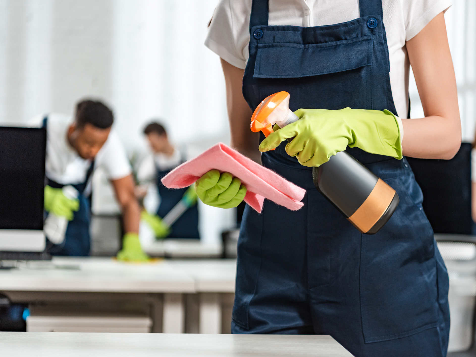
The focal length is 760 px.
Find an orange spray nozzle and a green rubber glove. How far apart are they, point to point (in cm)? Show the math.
Orange spray nozzle: pixel (266, 112), depth ≈ 119.8 cm
Green rubber glove: pixel (337, 134), depth ≈ 122.6 cm
Difference in the image plane ≈ 11.9 cm
Depth difference = 122.6 - 119.8 = 2.8 cm
Straight-line distance = √(difference in the image plane² + depth difference²) = √(11.9² + 2.8²) = 12.2 cm
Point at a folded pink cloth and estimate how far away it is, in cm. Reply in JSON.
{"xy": [242, 171], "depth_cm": 119.4}
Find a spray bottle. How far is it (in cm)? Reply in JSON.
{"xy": [336, 174], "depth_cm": 122.7}
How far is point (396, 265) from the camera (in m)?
1.349
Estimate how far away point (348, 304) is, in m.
1.341
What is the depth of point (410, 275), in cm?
135.8
